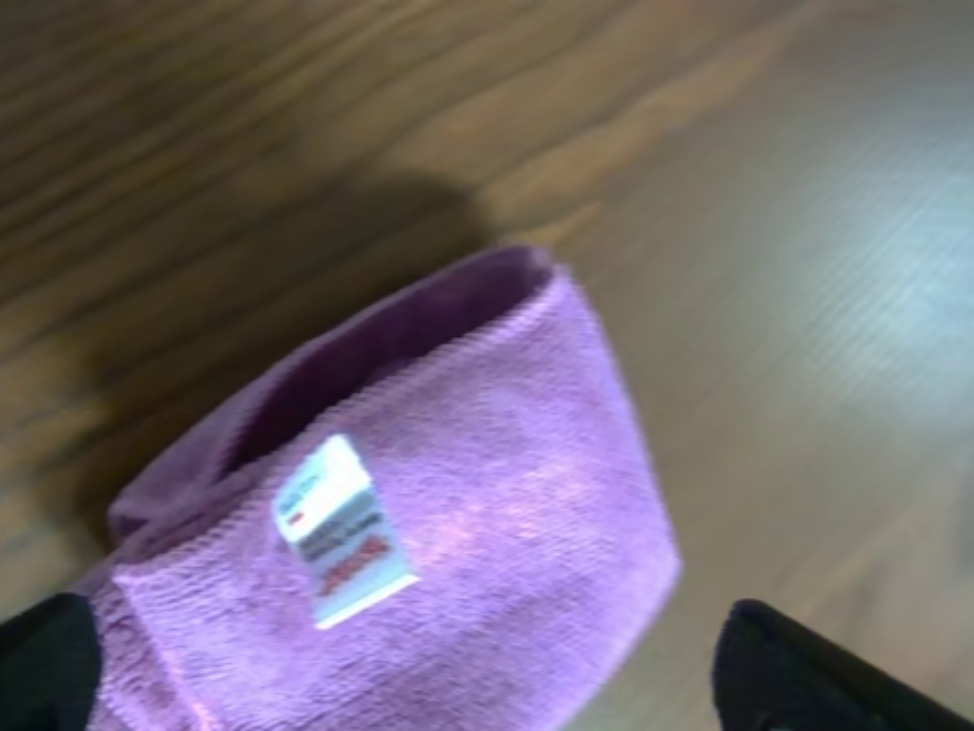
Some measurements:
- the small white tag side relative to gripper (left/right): Left
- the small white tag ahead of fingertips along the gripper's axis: 4.4 centimeters
